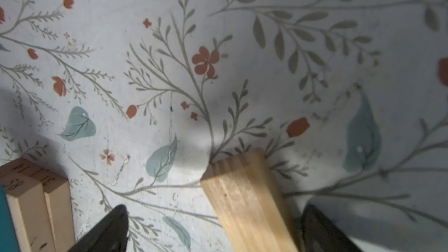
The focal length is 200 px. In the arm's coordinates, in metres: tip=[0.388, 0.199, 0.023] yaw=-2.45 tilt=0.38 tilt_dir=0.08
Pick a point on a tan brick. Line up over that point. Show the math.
Tan brick: pixel (246, 212)
Going straight down, the gripper lands at: (213, 216)
Gap right in the picture ≈ 0.016 m
Gap up in the picture ≈ 0.006 m
Picture right, in the arm's axes = (cos(yaw), sin(yaw)) = (cos(-2.45), sin(-2.45)) = (-0.770, -0.638)
Picture up, in the arm's axes = (-sin(yaw), cos(yaw)) = (0.638, -0.770)
Move = gap right × picture right + gap up × picture up = 0.016 × (-0.770, -0.638) + 0.006 × (0.638, -0.770) = (-0.008, -0.015) m
Goal = tip + move = (0.388, 0.199) + (-0.008, -0.015) = (0.380, 0.184) m
Distance to move = √((-0.008)² + (-0.015)²) = 0.017 m
Lined up already (within 0.02 m)? 0.017 < 0.02, so yes
